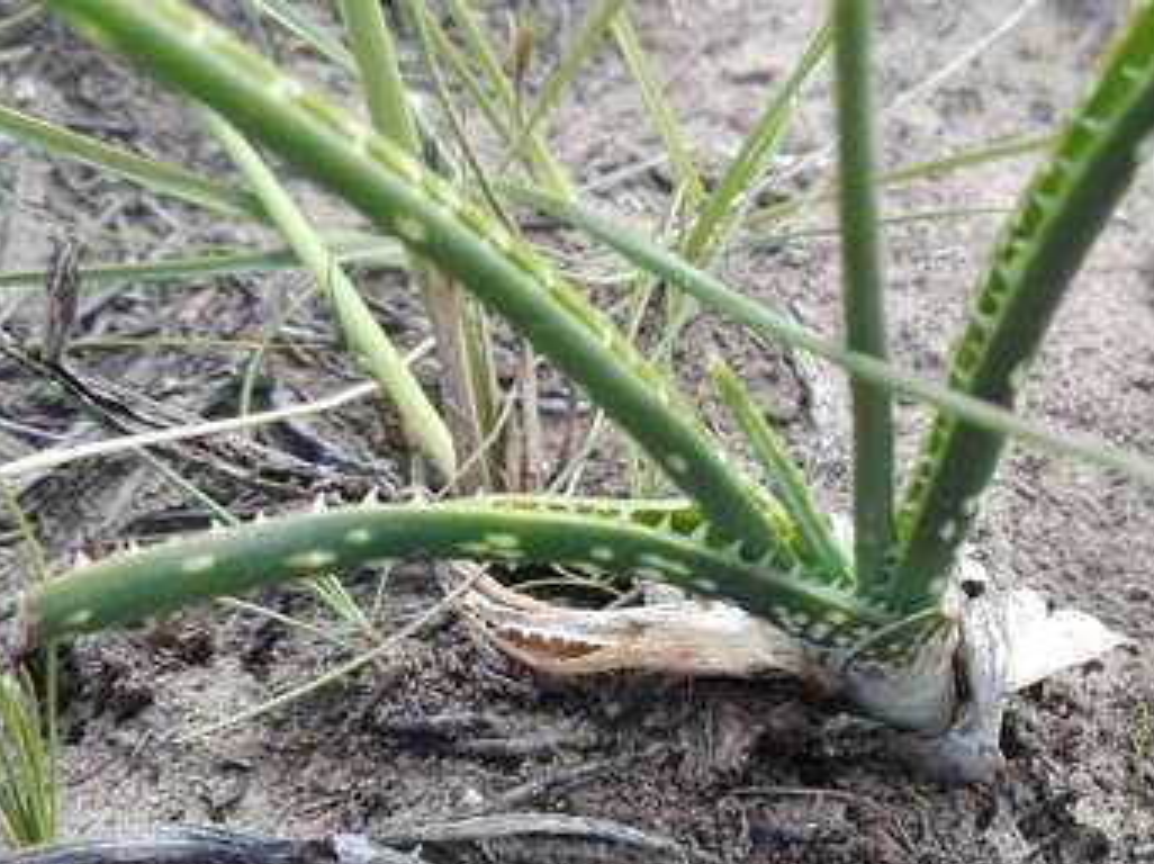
The distance between the lens and the green aloe leaf at 450,538 is 285mm.
